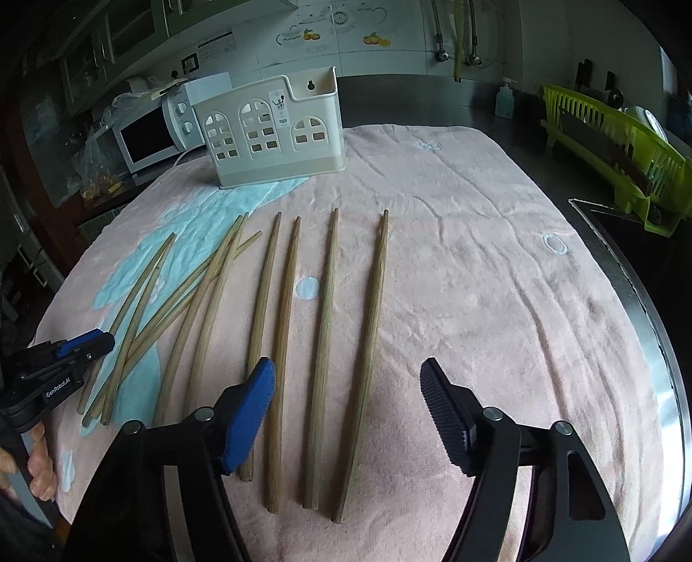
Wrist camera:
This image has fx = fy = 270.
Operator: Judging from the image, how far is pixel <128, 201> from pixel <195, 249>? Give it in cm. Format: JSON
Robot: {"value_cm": 78.7}
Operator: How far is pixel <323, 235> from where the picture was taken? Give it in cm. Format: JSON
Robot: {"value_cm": 23.7}
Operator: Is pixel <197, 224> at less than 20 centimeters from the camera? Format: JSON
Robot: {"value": false}
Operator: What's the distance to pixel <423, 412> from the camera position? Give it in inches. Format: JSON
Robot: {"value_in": 4.9}
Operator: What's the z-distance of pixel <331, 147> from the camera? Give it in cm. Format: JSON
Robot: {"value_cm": 31.2}
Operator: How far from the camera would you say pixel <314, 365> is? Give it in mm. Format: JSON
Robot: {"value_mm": 151}
